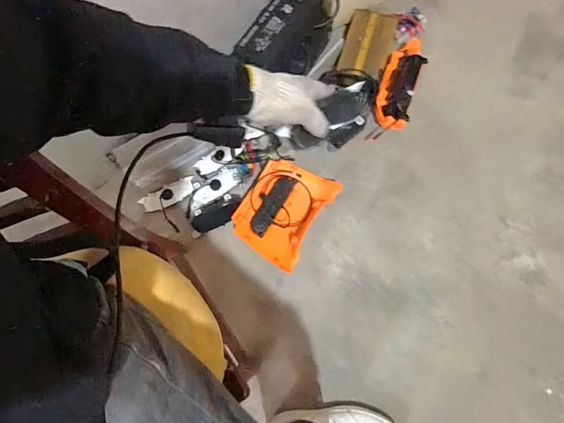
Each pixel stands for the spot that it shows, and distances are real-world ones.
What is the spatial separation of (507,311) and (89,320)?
0.830 metres

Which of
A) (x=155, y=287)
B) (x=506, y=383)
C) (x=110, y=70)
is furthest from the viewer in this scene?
(x=506, y=383)

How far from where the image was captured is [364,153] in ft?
2.989

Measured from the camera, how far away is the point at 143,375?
31.8 centimetres

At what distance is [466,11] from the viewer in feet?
3.359

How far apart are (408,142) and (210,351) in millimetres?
739

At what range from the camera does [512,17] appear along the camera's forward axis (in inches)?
39.75

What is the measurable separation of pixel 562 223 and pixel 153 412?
984 millimetres

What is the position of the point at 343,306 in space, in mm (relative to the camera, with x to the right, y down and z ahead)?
(140, 216, 811)

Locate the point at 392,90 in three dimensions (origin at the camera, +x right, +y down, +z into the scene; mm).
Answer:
(283, -308, 906)

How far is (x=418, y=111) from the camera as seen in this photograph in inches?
37.59

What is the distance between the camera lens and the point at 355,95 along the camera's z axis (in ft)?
2.973

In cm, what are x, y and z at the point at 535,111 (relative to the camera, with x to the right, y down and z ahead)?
(65.5, -25.8, 91.8)

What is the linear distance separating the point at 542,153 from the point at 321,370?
766 millimetres

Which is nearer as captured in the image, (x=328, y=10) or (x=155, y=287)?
(x=155, y=287)

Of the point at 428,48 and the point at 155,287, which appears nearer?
the point at 155,287

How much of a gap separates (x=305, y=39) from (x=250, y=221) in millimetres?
444

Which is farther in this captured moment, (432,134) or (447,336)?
(432,134)

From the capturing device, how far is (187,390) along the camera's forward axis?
33.4 cm

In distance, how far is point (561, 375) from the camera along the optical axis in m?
0.756

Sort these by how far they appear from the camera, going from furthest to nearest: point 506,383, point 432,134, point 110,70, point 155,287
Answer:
point 432,134
point 506,383
point 155,287
point 110,70

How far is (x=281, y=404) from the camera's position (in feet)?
2.464

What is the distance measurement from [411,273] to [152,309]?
2.007 feet
